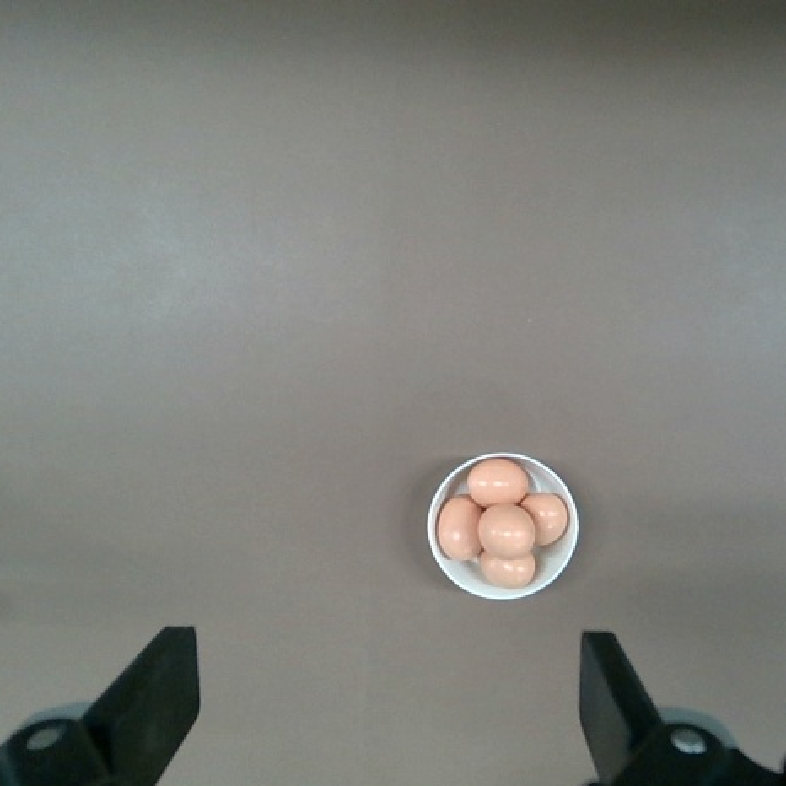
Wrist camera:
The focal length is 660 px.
- Left or right: where is the topmost egg located at (506, 530) relative to the jaws?
= right
- What's the along-axis gap between the gripper tips and the topmost egg located at (506, 530) in cm? Roughly is fine.
= 32
